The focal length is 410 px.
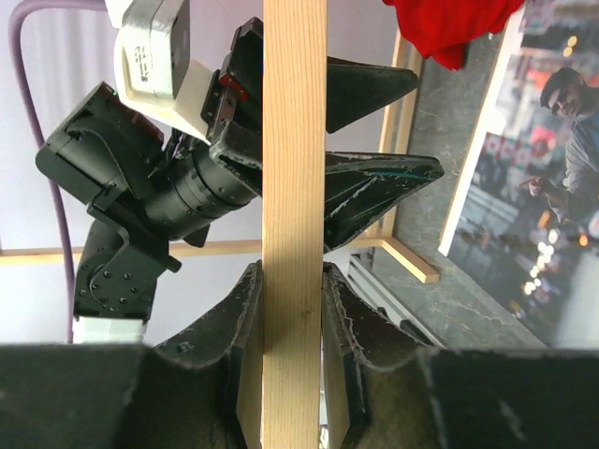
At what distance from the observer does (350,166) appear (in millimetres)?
215

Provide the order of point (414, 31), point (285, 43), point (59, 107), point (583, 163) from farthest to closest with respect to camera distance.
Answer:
point (59, 107) → point (414, 31) → point (583, 163) → point (285, 43)

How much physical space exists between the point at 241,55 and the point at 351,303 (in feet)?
0.69

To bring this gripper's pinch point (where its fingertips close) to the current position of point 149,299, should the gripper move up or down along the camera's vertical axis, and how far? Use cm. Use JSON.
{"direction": "down", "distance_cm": 4.2}

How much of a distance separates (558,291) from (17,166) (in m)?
0.69

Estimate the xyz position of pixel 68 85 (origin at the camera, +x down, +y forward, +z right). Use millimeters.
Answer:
(-192, 555, -319)

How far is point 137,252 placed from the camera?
11.33 inches

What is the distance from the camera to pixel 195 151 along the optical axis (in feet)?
0.88

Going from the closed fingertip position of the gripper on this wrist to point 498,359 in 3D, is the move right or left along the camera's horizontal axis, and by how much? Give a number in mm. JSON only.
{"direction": "right", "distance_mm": 18}

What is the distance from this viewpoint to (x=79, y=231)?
0.64 meters

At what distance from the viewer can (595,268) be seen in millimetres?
340

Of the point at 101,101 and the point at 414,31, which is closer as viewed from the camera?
the point at 101,101

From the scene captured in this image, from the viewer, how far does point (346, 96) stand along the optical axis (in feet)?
0.95

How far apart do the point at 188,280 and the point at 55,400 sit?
726 millimetres

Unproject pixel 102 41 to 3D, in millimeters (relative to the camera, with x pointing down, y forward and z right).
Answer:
(-248, 545, -267)

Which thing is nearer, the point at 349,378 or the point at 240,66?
the point at 349,378

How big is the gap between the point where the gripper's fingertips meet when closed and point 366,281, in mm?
628

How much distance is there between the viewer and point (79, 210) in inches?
24.87

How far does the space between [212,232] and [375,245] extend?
0.28m

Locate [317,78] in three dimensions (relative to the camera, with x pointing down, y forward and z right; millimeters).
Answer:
(-47, 129, 6)

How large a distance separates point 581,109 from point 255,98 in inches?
11.42

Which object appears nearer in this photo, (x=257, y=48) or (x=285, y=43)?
(x=285, y=43)

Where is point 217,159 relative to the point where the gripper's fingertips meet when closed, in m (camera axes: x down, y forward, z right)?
(-0.048, 0.044, -0.037)

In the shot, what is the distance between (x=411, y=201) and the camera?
23.90 inches

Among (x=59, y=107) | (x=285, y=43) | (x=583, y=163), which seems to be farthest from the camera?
(x=59, y=107)

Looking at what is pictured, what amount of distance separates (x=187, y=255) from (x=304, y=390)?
60.6 centimetres

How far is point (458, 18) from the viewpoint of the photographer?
454mm
